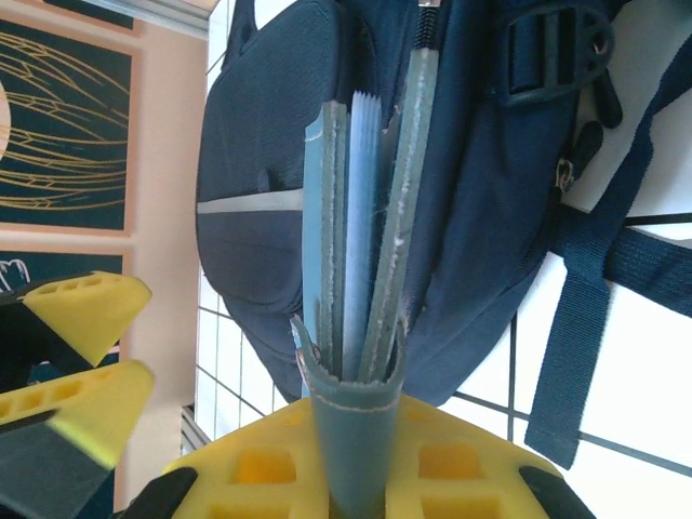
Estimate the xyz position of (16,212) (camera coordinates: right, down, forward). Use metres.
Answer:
(-0.508, -0.080, 0.653)

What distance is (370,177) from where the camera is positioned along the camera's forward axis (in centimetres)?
6.5

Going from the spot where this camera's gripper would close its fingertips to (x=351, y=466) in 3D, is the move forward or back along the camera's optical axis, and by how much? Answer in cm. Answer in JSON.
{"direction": "back", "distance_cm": 3.6}

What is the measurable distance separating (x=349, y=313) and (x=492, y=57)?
0.471 feet

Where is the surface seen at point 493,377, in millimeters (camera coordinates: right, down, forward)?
(84, 65, 241)

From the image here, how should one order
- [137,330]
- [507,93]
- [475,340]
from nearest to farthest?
[507,93] < [475,340] < [137,330]

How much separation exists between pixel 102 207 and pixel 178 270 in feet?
0.54

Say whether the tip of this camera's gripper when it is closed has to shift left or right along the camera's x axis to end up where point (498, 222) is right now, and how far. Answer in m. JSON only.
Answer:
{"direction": "right", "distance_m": 0.065}

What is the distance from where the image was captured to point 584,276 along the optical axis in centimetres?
19.9

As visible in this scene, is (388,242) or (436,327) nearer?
(388,242)

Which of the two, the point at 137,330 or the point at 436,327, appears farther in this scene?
the point at 137,330

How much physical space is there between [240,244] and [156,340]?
1.881 feet

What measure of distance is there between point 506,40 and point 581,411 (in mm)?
167

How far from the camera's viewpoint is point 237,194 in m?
0.28

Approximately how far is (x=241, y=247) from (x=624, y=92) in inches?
8.66

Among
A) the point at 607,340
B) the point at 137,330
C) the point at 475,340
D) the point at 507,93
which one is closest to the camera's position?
the point at 507,93

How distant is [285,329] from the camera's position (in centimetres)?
24.8

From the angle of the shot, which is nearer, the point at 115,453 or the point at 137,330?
the point at 115,453

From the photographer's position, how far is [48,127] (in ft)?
2.21

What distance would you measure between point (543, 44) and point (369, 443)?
0.16 metres

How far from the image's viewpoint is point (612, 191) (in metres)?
0.19

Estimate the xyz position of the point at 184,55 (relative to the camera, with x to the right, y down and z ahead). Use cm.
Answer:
(-29.8, -38.5, 78.3)

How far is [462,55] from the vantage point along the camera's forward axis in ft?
0.53

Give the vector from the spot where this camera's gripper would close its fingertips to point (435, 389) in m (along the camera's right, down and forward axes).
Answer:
(0.051, 0.040, 0.160)

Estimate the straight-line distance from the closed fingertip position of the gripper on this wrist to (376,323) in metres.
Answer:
0.04

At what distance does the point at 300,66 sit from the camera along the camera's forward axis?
8.05 inches

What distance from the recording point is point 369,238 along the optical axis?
0.218 feet
